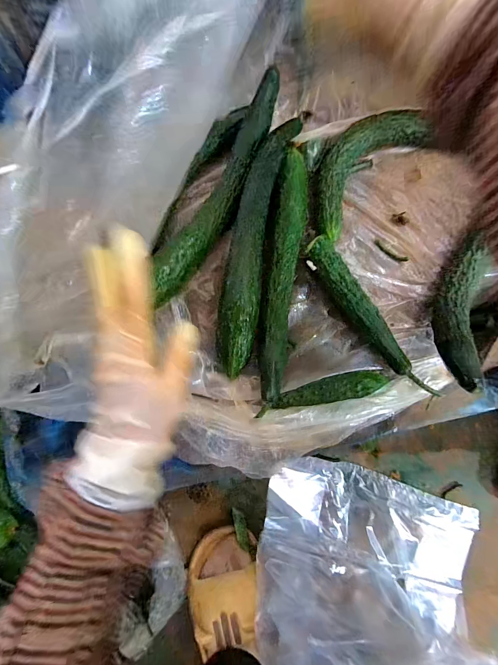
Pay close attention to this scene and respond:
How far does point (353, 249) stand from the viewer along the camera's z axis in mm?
373

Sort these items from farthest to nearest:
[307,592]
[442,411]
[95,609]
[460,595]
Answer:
[460,595] → [307,592] → [442,411] → [95,609]

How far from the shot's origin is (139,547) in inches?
7.94

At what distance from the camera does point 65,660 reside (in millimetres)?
179

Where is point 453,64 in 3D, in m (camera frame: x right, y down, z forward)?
(0.096, -0.125, 0.152)

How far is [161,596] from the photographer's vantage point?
1.490ft

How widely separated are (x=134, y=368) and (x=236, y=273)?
14.2 centimetres

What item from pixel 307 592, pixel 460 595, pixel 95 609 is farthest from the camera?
pixel 460 595

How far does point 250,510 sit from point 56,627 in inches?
12.69

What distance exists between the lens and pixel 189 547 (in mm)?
464

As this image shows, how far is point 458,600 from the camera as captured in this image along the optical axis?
454mm

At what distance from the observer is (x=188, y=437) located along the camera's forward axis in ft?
1.05

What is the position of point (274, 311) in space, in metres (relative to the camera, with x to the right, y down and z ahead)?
(0.027, -0.022, 0.333)

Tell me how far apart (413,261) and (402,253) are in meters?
0.02

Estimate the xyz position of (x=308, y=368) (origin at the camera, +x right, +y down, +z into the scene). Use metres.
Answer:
(0.064, 0.039, 0.338)

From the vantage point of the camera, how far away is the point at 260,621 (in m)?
0.38

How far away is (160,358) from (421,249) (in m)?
0.32

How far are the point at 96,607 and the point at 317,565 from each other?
0.35 m

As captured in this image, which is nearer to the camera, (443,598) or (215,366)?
(215,366)

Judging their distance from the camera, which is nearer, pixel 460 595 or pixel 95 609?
pixel 95 609

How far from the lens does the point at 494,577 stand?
0.46 meters

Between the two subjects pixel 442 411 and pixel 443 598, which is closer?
pixel 442 411

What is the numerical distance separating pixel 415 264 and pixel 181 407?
31.0cm
